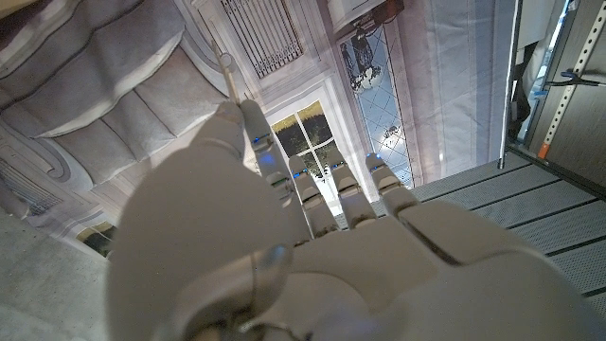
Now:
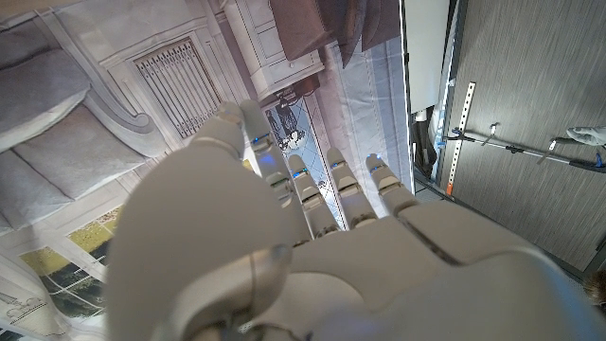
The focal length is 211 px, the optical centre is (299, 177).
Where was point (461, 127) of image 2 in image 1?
[578, 67]
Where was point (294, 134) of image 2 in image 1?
[369, 70]
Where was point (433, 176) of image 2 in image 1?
[520, 136]
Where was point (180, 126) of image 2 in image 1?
[258, 65]
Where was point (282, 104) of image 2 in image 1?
[359, 35]
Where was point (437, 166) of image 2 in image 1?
[530, 123]
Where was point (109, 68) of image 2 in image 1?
[199, 7]
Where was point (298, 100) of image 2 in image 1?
[377, 29]
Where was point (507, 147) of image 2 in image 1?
out of view
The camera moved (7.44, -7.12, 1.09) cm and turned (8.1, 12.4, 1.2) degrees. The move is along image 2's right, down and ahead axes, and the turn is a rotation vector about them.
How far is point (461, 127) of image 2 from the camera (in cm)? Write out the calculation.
Match in image 1: (578, 67)
Lens distortion: small, but non-square pixels can throw off triangulation
Depth by eye: about 183.2 cm
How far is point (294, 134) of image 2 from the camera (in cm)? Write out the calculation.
Match in image 1: (369, 70)
Lens distortion: small, but non-square pixels can throw off triangulation
Depth by eye: about 68.0 cm
